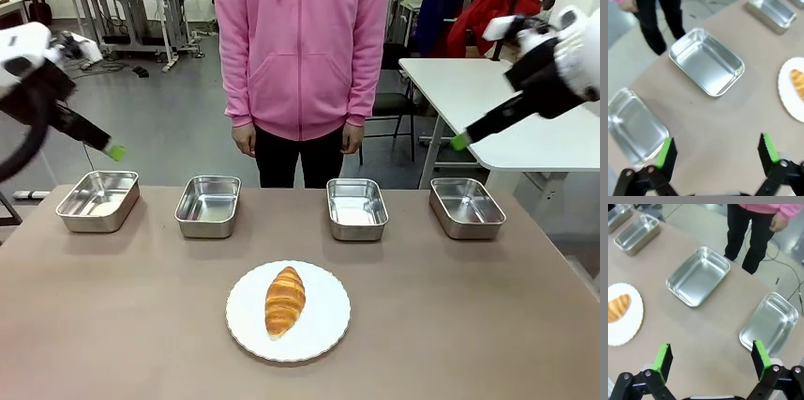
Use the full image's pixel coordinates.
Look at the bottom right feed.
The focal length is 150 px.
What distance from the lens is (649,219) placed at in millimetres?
533

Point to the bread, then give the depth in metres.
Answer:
[615, 308], 0.415 metres

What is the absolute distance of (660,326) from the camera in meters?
0.439

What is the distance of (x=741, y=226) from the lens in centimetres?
94.3

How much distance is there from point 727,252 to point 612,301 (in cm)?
117.8

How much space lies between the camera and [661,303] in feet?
1.512

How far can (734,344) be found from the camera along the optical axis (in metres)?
0.419

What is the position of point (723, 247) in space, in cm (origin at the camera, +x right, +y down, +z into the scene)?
(20.8, -64.2, 163.1)

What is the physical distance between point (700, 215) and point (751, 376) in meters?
2.026

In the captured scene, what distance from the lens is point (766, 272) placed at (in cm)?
149.3

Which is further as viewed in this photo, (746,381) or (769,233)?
(769,233)

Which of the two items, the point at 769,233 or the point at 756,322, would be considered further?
the point at 769,233

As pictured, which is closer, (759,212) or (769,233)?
(759,212)

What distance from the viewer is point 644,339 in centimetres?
42.7

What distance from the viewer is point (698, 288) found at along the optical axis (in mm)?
473

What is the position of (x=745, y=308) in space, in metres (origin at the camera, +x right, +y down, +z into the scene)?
(0.123, 0.021, 0.451)

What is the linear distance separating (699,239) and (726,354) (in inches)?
61.55

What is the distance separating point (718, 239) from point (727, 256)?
0.408 meters
